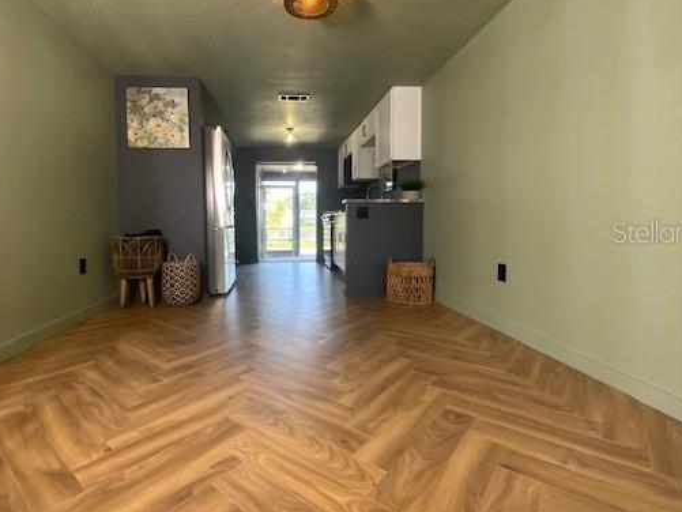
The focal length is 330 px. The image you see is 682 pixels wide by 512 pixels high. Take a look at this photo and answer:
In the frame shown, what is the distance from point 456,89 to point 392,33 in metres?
0.71

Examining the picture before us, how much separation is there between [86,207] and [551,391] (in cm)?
308

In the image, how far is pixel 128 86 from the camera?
9.04 ft

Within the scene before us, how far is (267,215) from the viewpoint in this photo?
6.56m

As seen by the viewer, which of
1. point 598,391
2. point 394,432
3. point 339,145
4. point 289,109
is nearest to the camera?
point 394,432

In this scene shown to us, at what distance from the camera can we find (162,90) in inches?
111

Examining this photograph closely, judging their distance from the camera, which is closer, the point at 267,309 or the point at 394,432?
the point at 394,432

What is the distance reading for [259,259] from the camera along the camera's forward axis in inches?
248

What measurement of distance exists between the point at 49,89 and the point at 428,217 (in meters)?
3.10

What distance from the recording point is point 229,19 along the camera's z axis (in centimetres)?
202

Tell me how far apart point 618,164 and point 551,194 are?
36 cm

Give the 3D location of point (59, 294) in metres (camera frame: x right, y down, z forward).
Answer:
(-1.88, 0.25, 2.05)

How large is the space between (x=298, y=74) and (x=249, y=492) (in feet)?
10.1

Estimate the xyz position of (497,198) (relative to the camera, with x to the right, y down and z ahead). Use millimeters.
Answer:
(998, -393, 2297)

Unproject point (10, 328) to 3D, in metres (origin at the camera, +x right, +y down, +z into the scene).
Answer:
(-1.79, 0.39, 1.64)

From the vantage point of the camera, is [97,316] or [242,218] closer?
[97,316]

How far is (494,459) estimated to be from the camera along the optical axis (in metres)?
1.08

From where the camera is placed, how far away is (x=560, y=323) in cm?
187

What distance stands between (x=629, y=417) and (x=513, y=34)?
2.03 metres

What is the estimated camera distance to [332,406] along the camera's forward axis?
1314 millimetres

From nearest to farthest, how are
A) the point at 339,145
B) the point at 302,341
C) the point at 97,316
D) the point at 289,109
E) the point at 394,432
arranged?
the point at 394,432 < the point at 302,341 < the point at 97,316 < the point at 289,109 < the point at 339,145

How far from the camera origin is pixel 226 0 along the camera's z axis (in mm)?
1828

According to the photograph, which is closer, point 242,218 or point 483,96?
point 483,96
